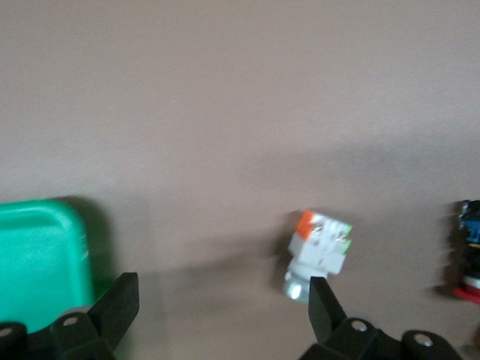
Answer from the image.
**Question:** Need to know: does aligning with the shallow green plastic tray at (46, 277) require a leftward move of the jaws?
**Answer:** Yes.

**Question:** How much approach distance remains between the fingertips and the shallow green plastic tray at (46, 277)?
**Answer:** Approx. 6.1 cm.

